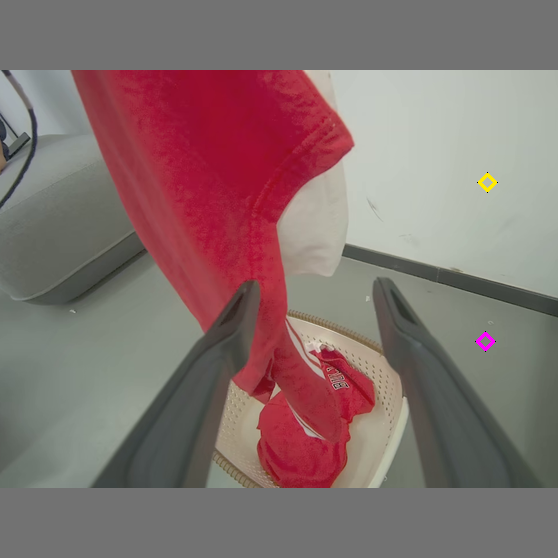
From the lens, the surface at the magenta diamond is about 0.545 metres away.
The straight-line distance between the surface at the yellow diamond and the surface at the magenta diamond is 0.315 metres.
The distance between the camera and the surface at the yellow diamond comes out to 0.433 metres.
